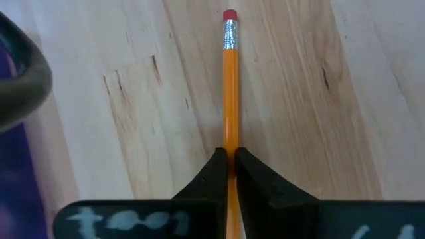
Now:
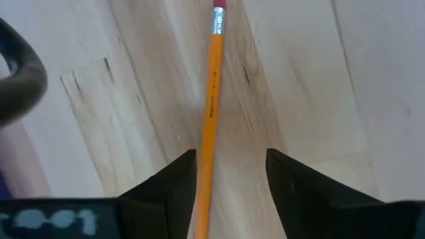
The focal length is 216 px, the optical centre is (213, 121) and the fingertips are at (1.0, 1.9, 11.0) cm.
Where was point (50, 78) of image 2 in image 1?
[91, 78]
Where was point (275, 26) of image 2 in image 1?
[369, 18]
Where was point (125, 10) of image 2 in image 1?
[179, 4]
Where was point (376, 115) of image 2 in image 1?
out of view
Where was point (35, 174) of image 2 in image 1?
[67, 182]
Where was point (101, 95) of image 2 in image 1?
[144, 97]
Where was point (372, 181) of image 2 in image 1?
out of view
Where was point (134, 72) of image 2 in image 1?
[184, 71]
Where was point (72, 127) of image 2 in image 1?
[110, 131]
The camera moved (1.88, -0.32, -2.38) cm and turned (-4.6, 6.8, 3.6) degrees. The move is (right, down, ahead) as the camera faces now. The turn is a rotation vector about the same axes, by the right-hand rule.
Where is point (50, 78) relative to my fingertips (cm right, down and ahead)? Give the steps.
Same point in image 1: (91, 78)
Lens distortion: small
Corrected for the turn = (91, 78) rotated by (4.6, -6.8, -3.6) degrees = (48, 65)
Shift in y = 65 − 78 = -13 px
Pixels from centre = 65 − 121 = -56 px
Depth = (focal length × move down − pixels from centre × move ahead) ÷ shift = (216 × (-0.32) − (-56) × (-2.38)) ÷ (-13) = (-69.12 − 133.28) ÷ (-13) = -202.4 ÷ (-13) = 15.6 cm
Right of the camera ≈ -12.0 cm
Down from the camera ≈ -3.1 cm
Offset = (right, down, depth) − fingertips = (-12.0, -3.1, 15.6) − (1.0, 1.9, 11.0) = (-13.0, -5.0, 4.6) cm
Is that point where the fingertips would close? no
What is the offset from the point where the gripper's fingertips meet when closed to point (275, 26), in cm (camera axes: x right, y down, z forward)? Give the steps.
Same point in image 1: (369, 18)
Lens distortion: small
Corrected for the turn = (369, 18) rotated by (4.6, -6.8, -3.6) degrees = (332, -4)
Shift in x = 332 − 275 = 57 px
Pixels from centre = 332 − 213 = 119 px
Depth = (focal length × move right − pixels from centre × move ahead) ÷ shift = (216 × 1.88 − 119 × (-2.38)) ÷ 57 = (406.08 − (-283.22)) ÷ 57 = 689.3 ÷ 57 = 12.1 cm
Right of the camera = (x − centre x) × depth ÷ focal length = (275 − 213) × 12.1 ÷ 216 = 3.5 cm
Down from the camera = (y − centre y) × depth ÷ focal length = (26 − 121) × 12.1 ÷ 216 = -5.3 cm
Offset = (right, down, depth) − fingertips = (3.5, -5.3, 12.1) − (1.0, 1.9, 11.0) = (2.5, -7.2, 1.1) cm
Is that point where the fingertips would close? no
